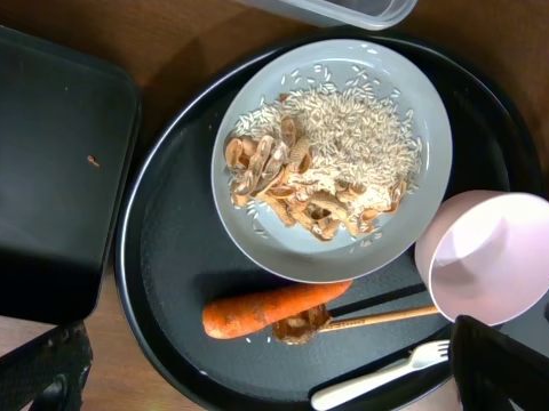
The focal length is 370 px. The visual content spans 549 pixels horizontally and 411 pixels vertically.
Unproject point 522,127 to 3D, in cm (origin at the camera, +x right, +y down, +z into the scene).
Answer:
(19.8, -6.3, 29.5)

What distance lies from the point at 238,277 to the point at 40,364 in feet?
0.804

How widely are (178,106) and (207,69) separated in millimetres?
37

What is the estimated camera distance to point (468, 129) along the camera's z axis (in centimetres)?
30.7

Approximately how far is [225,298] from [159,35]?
0.694 ft

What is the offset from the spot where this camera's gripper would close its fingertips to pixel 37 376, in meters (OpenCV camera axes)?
(-0.047, 0.001, -0.021)

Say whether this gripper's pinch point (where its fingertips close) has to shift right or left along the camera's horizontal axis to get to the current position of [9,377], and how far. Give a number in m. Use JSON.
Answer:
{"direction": "left", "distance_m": 0.047}

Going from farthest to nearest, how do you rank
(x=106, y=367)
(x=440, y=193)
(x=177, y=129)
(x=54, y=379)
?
(x=106, y=367)
(x=440, y=193)
(x=177, y=129)
(x=54, y=379)

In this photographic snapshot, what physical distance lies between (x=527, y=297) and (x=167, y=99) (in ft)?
1.107

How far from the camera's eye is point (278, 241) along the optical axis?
0.307 m

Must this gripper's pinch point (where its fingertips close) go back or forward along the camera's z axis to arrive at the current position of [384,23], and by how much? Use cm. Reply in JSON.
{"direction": "forward", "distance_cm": 8.5}

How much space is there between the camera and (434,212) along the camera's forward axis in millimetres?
303

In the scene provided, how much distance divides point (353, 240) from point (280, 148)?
4.21 inches

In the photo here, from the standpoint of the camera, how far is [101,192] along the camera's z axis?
0.277m

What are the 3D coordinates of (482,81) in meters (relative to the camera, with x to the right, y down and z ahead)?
(0.156, -0.094, 0.279)

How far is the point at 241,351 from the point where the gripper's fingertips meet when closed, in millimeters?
268

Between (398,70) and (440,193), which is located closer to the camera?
(398,70)

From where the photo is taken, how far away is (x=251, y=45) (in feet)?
0.863

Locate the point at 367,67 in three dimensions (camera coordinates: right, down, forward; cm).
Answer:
(6.8, -10.0, 27.0)

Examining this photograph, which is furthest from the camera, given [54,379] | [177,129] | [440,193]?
[440,193]

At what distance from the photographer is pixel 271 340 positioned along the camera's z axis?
344mm

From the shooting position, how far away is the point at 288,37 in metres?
0.265

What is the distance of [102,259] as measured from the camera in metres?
0.289

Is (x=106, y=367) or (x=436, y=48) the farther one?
(x=106, y=367)

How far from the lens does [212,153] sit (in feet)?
0.913

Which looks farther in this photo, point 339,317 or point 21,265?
point 339,317

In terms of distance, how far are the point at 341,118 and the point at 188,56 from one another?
118 millimetres
